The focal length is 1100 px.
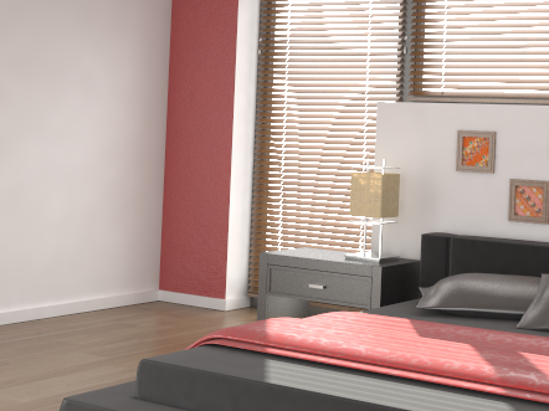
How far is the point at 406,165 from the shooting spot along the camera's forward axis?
18.1ft

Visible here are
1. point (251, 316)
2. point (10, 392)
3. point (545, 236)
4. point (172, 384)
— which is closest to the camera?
point (172, 384)

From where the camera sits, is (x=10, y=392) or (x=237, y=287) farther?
(x=237, y=287)

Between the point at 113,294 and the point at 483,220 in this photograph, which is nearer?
the point at 483,220

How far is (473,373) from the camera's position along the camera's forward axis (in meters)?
3.22

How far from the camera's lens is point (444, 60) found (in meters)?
5.74

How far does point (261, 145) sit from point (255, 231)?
1.63ft

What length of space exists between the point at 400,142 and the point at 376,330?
1888 mm

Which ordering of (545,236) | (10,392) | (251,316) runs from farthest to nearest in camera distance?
(251,316), (545,236), (10,392)

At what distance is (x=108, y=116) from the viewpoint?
6165 mm

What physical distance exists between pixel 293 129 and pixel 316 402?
328cm

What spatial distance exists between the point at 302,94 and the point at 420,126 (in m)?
0.98

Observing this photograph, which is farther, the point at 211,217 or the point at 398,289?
the point at 211,217

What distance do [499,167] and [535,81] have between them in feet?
1.68

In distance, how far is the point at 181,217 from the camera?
6508 mm

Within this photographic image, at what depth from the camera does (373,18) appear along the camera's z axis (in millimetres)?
5982

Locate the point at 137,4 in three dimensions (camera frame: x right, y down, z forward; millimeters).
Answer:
(-785, -1151, 6273)

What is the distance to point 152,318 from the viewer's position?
19.7 ft

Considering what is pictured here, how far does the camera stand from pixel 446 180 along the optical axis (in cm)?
538

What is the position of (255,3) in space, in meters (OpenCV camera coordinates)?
(-0.11, -1.18, 6.35)

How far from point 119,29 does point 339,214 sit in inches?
63.4

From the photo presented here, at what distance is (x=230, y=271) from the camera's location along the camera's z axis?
6.35 meters

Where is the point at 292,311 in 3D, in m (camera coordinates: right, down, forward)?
(0.09, 0.53, 5.69)
